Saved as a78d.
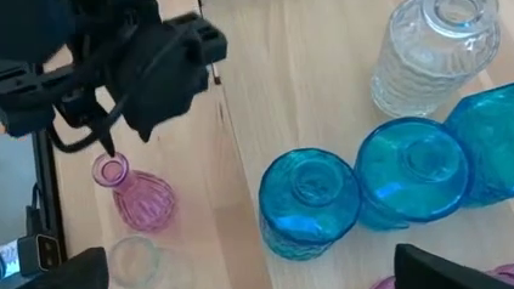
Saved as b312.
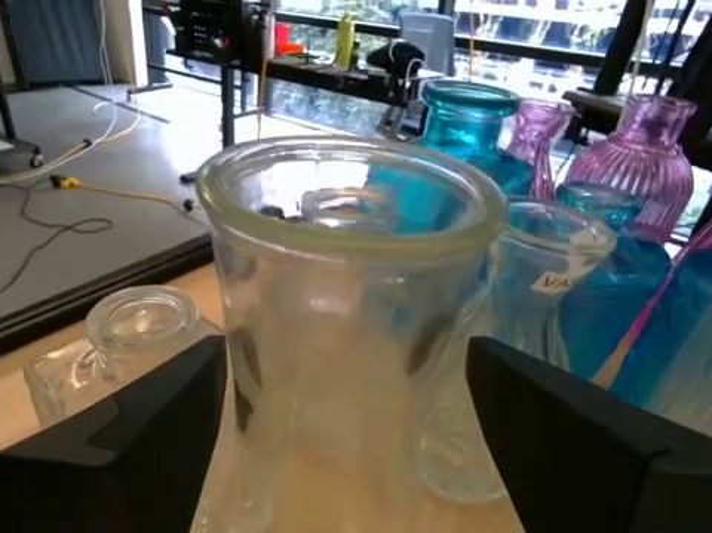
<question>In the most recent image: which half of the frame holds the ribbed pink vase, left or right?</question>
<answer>Right</answer>
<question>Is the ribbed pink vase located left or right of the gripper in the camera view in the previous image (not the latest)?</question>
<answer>Left</answer>
